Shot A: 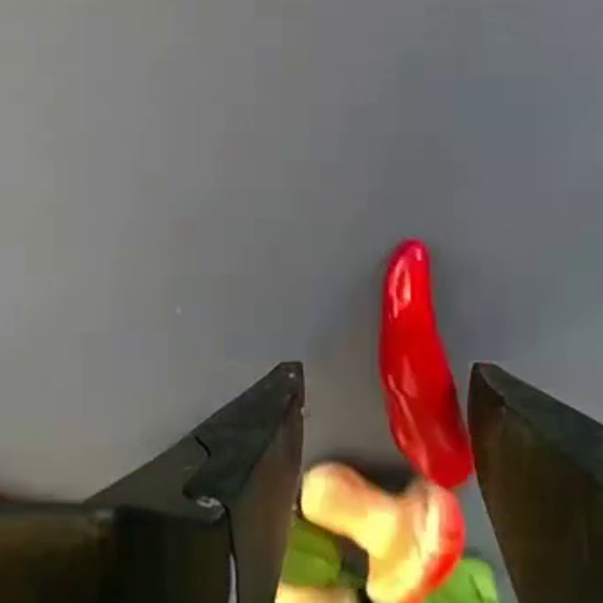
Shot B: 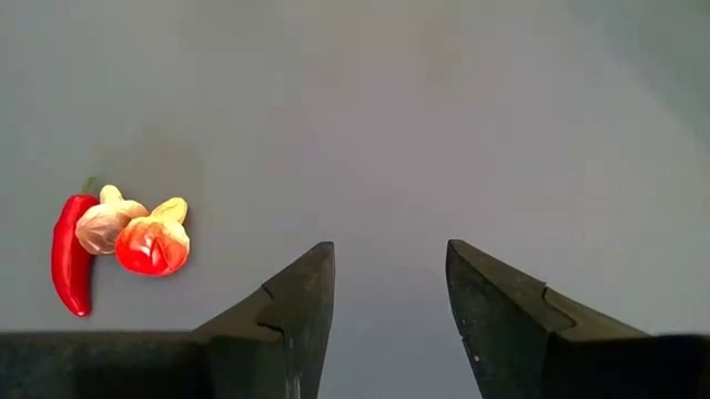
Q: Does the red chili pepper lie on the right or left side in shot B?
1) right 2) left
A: 2
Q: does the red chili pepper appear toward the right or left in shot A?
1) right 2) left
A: 1
